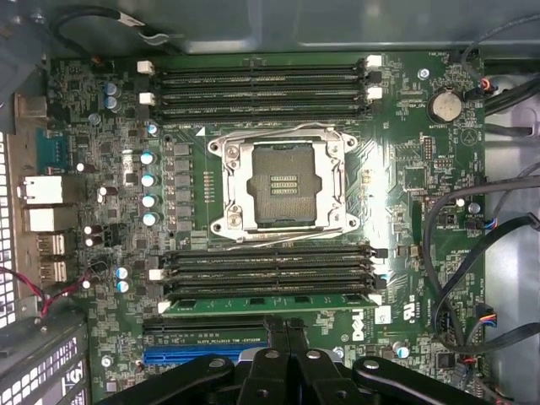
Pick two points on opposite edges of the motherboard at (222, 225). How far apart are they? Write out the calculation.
Actual size ≈ 26.4 cm
Edges: (31, 232), (422, 219)
Size in the image = √((422 - 31)² + (232 - 219)²) = 391 px
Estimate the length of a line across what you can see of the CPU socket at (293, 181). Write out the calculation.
Actual size ≈ 8.4 cm
Edges: (223, 184), (344, 180)
Size in the image = √((344 - 223)² + (184 - 180)²) = 121 px
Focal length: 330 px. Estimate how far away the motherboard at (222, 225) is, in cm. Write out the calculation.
Depth = focal length × actual size / size in the image = 330 × 26.4 / 391 = 22.3 cm
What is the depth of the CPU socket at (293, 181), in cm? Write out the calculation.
Depth = focal length × actual size / size in the image = 330 × 8.4 / 121 = 22.9 cm
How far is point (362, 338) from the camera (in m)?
0.239
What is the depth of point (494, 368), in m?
0.247
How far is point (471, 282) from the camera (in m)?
0.239
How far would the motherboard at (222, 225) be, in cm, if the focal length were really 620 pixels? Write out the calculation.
Depth = focal length × actual size / size in the image = 620 × 26.4 / 391 = 41.9 cm
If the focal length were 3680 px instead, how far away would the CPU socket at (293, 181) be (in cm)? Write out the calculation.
Depth = focal length × actual size / size in the image = 3680 × 8.4 / 121 = 255.5 cm
